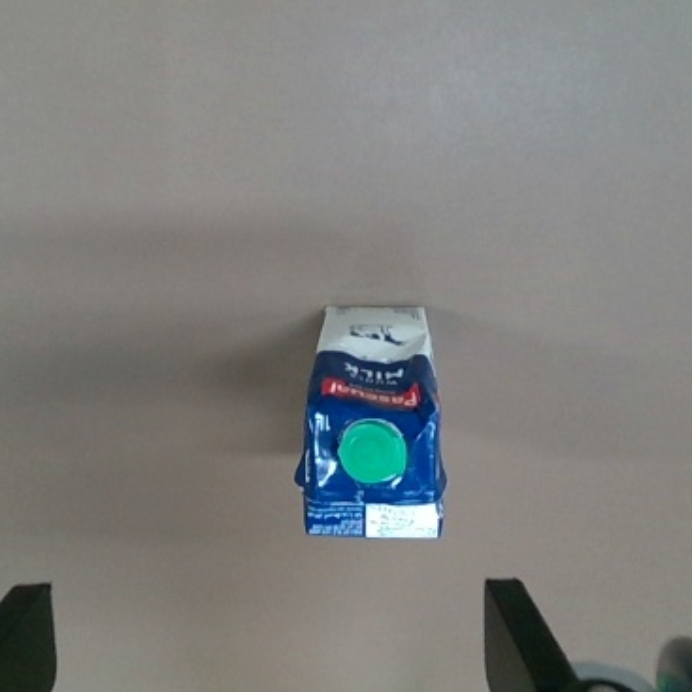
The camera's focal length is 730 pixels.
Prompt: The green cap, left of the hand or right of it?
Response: Right.

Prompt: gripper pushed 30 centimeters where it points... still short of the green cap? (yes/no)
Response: No.

